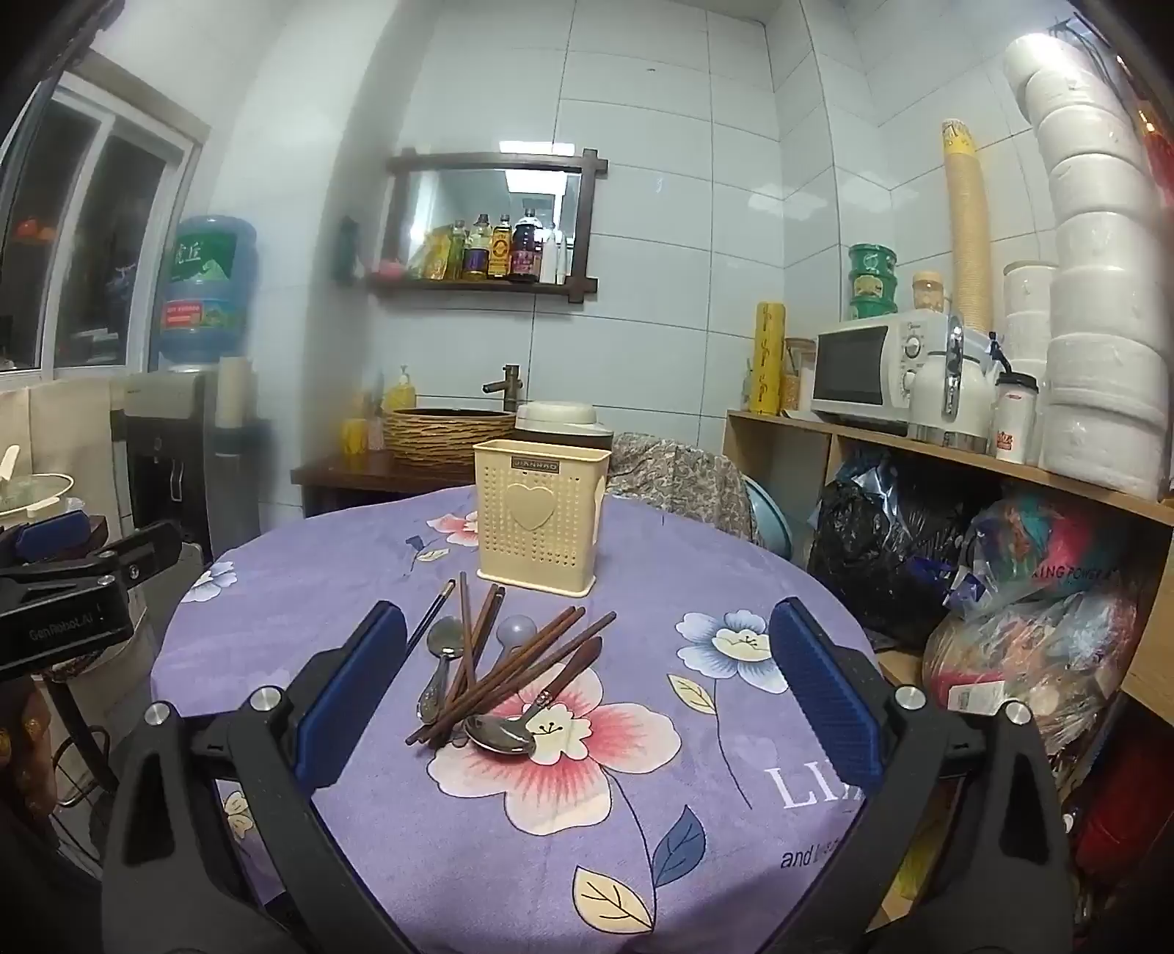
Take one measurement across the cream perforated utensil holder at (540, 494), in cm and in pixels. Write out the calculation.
Physical size ≈ 13.5 cm
Edges: (477, 509), (598, 524)
Size in pixels = √((598 - 477)² + (524 - 509)²) = 122 px
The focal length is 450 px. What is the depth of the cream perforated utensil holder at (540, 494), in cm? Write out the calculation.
Depth = focal length × physical size / size in pixels = 450 × 13.5 / 122 = 49.8 cm
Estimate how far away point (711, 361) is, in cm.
149.5
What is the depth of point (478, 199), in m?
1.32
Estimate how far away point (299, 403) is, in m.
1.01
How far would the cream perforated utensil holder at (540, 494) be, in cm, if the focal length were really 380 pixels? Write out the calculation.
Depth = focal length × physical size / size in pixels = 380 × 13.5 / 122 = 42.0 cm
